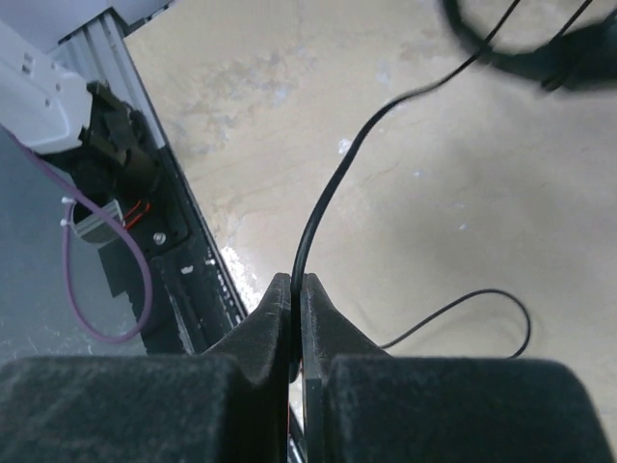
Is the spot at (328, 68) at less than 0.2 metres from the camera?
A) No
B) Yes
A
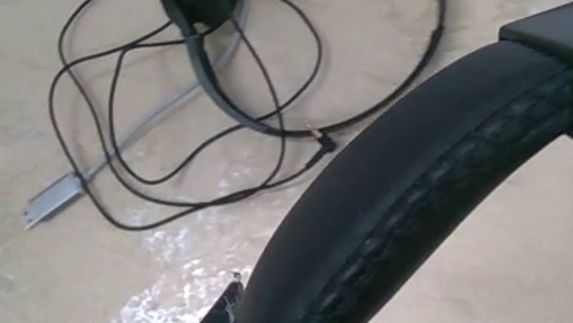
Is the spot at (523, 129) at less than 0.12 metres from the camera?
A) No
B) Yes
B
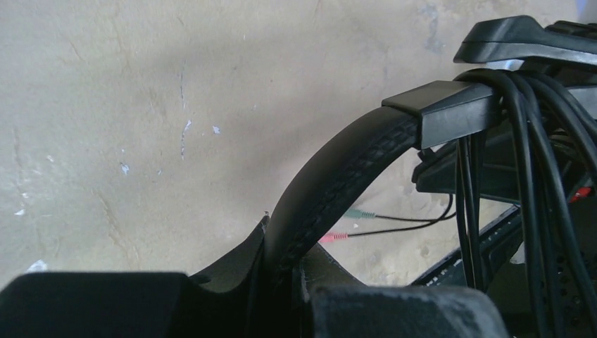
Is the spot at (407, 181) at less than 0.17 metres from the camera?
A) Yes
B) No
B
